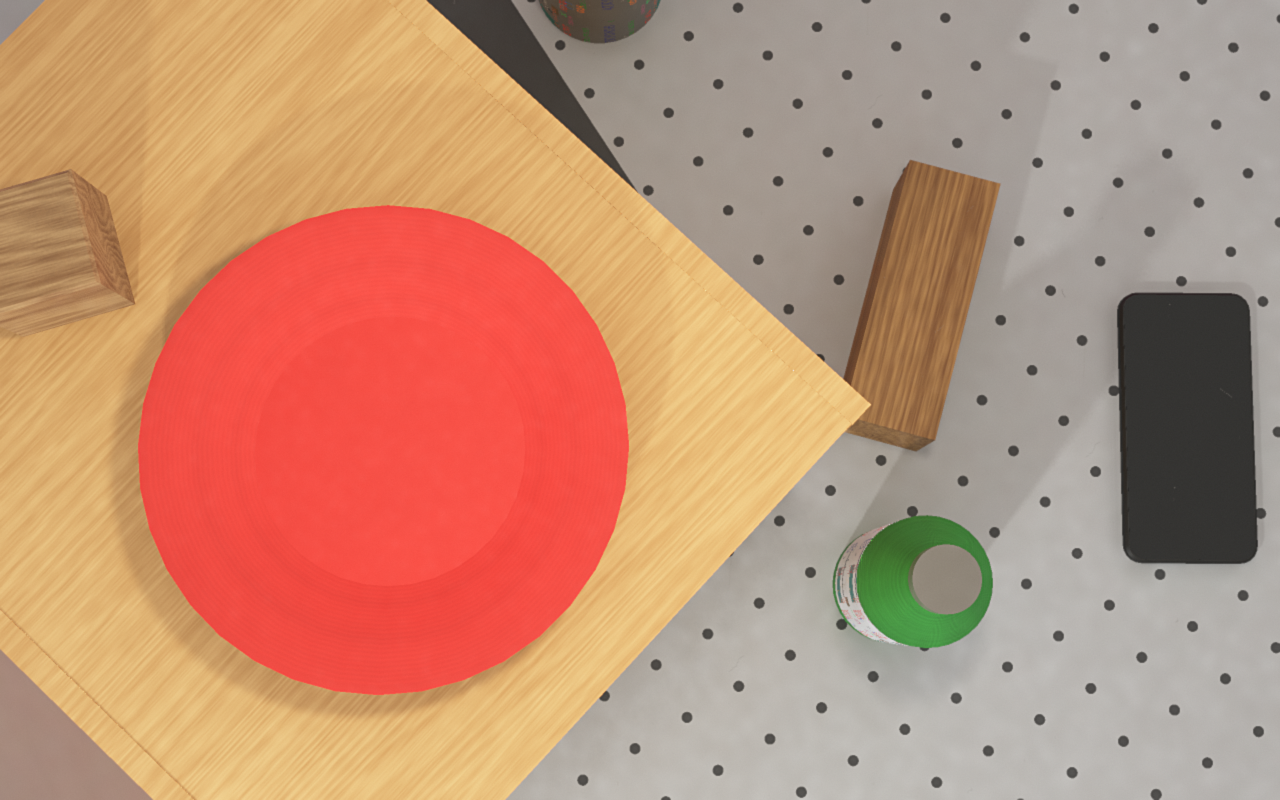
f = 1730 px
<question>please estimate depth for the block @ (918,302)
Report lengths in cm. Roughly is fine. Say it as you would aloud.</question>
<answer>eighty-eight centimetres</answer>
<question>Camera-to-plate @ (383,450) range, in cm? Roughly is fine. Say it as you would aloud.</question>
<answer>sixty-one centimetres</answer>
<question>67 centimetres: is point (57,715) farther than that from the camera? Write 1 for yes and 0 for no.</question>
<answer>1</answer>
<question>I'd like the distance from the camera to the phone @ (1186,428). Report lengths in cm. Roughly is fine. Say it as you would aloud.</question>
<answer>ninety-three centimetres</answer>
